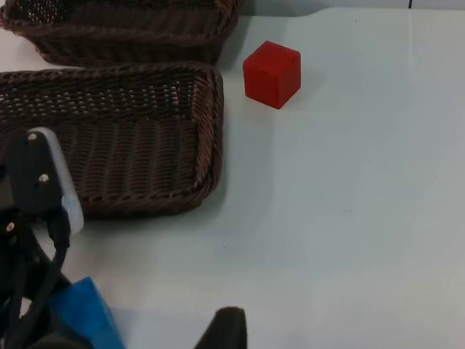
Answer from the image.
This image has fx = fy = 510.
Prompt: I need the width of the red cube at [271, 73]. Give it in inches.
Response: 2.9 in

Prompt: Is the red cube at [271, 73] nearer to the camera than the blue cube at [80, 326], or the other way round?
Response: the blue cube

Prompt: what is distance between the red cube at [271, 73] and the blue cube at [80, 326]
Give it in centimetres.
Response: 32.6 cm

